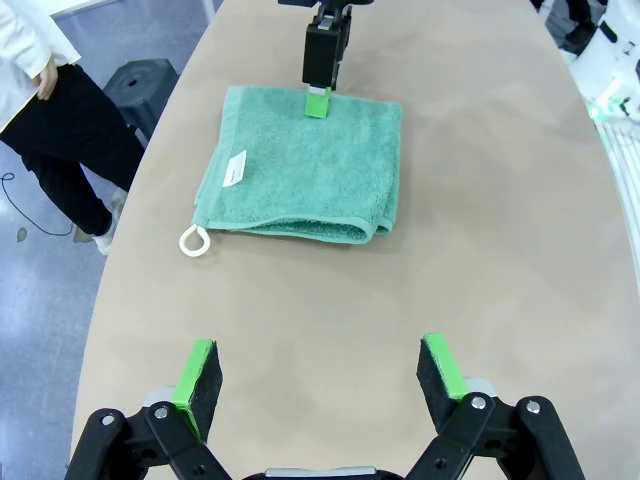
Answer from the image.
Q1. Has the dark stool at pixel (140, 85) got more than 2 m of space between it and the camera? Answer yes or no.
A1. no

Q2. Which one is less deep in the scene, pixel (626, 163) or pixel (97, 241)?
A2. pixel (626, 163)

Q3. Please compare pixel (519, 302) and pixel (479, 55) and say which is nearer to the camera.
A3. pixel (519, 302)

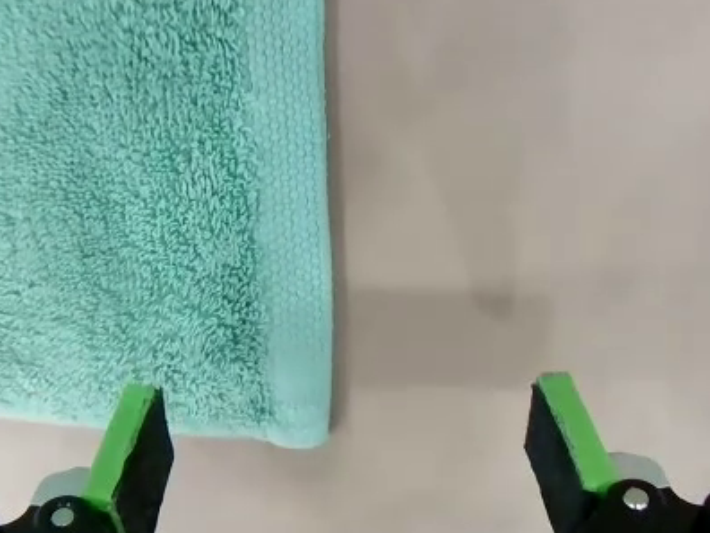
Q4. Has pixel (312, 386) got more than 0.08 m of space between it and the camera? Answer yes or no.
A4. yes

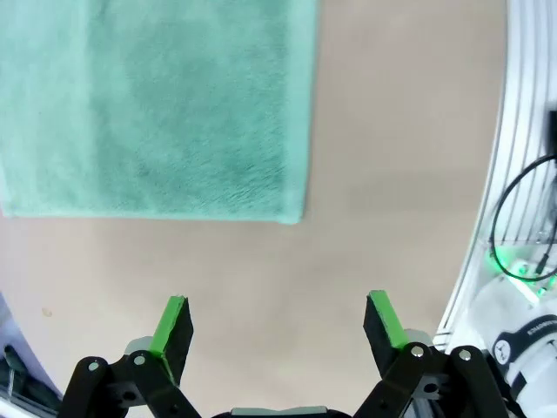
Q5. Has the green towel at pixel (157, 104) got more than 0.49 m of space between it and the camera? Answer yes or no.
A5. no

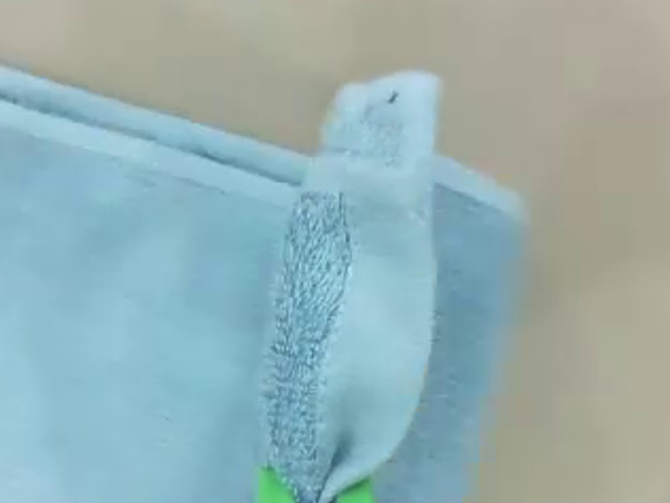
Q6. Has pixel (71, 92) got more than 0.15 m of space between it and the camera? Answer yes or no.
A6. yes

